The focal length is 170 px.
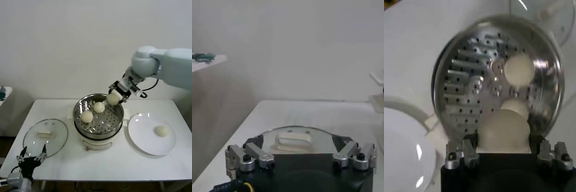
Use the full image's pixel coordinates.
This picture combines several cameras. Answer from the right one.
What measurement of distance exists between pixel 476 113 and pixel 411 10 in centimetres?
31.9

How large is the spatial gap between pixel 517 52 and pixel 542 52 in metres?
0.060

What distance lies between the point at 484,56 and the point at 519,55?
0.291 feet

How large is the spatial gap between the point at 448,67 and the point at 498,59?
11.7 centimetres

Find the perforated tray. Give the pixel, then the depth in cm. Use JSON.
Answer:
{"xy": [466, 83], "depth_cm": 38.7}

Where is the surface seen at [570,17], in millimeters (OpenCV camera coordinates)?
(342, -299, 619)

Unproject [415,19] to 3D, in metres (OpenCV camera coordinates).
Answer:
(-0.170, -0.202, 0.467)

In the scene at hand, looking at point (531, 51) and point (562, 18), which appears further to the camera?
point (562, 18)

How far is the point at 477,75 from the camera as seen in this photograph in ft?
1.283

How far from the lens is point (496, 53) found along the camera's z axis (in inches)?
15.75

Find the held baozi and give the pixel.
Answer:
(503, 133)

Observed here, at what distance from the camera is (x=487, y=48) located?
39.0cm

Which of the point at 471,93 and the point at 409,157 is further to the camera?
the point at 409,157

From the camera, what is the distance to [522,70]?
15.03 inches

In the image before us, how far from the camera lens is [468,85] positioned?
0.389 meters

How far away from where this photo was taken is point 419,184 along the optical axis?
1.703 feet

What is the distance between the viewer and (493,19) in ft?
1.040

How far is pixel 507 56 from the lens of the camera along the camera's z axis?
40.9 centimetres

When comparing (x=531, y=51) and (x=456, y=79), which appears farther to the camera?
(x=531, y=51)
